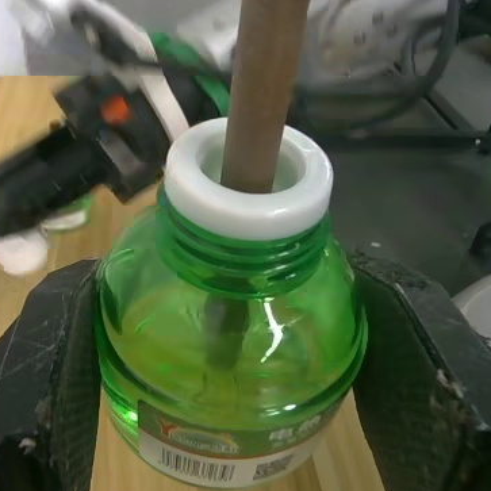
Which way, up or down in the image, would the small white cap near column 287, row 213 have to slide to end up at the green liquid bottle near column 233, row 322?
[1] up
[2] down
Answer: [2] down
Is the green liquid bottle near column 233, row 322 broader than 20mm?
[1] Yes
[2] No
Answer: [1] Yes
